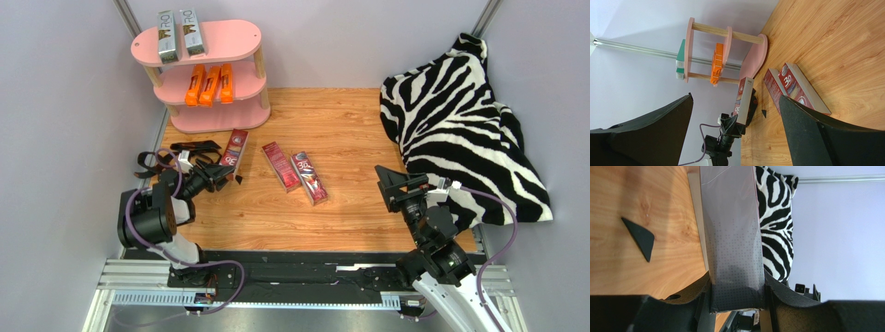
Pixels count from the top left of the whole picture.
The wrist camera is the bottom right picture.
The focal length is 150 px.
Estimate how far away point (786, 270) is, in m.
0.827
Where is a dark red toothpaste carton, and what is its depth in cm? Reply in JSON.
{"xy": [732, 228], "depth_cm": 10.4}
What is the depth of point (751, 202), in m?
0.106
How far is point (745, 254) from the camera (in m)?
0.103
